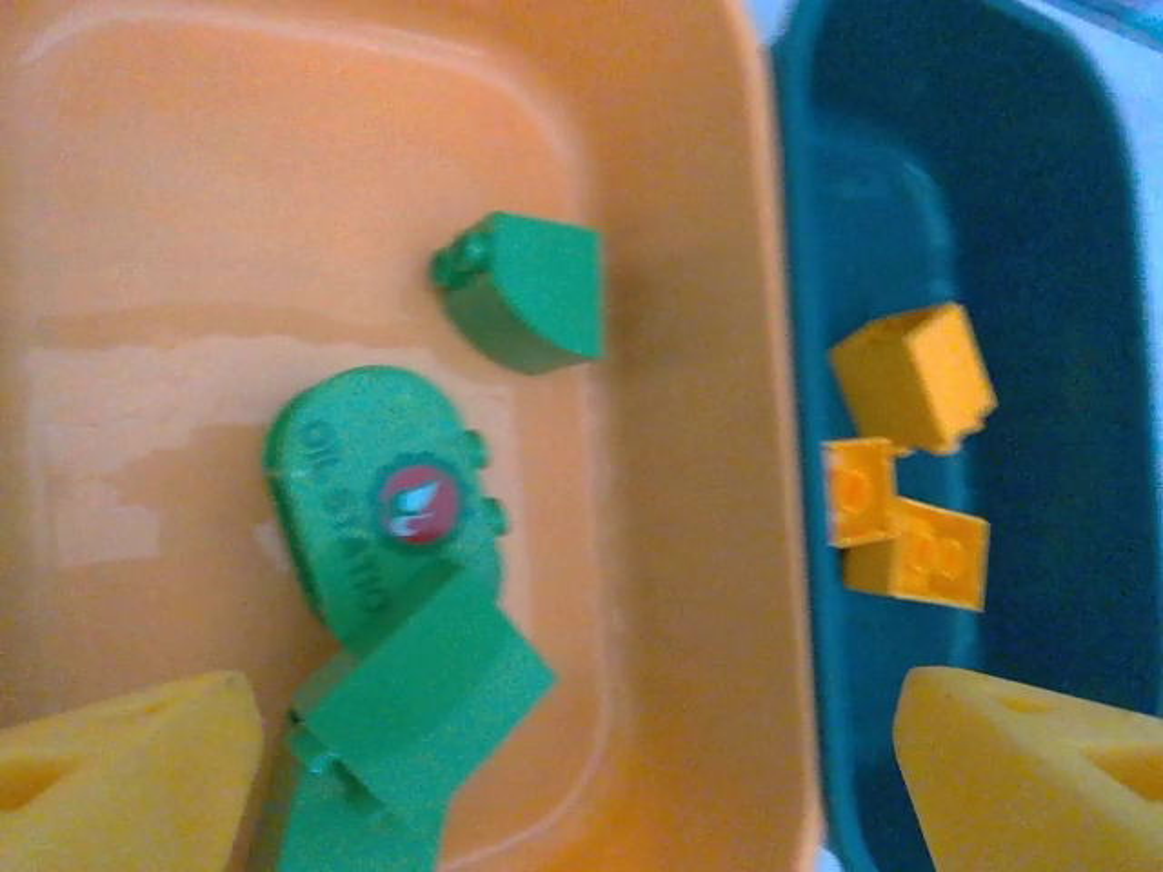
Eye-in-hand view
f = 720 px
Edge to edge, how wide is the yellow lego at pixel <911, 371> (millimetres)? Use a full sentence. For the yellow lego at pixel <911, 371>, the width is 45 millimeters.
Need depth of the yellow brick at pixel <862, 467> from the camera. (Unit: millimetres) Use a full sentence. Measured from the camera, the yellow brick at pixel <862, 467> is 222 millimeters away.
